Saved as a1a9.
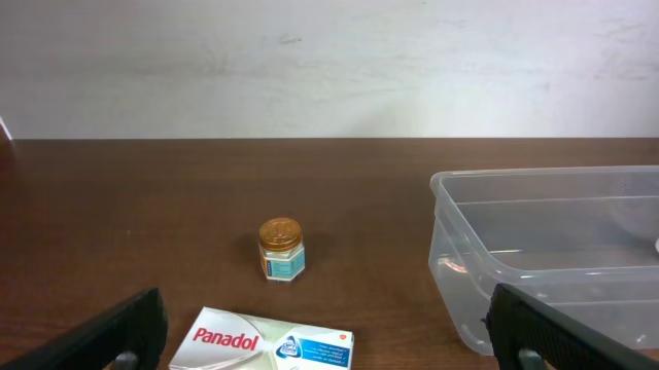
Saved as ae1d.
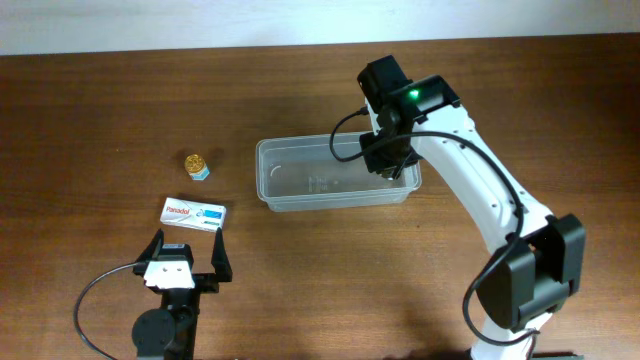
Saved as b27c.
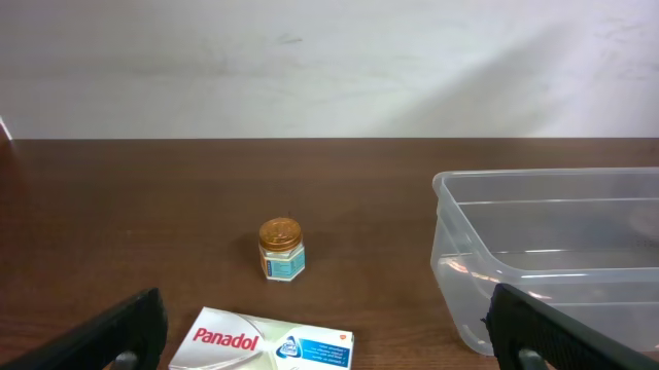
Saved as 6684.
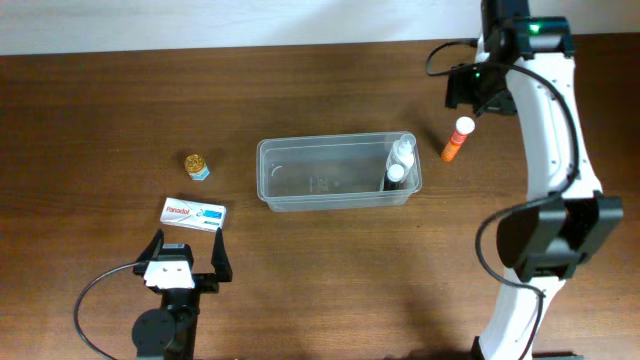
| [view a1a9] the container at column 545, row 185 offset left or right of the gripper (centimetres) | 21.1 right |
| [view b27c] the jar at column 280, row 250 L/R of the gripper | left |
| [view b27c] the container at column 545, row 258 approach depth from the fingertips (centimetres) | 21.3 |
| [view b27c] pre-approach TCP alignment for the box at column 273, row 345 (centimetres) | 4.0 left and 13.3 down |
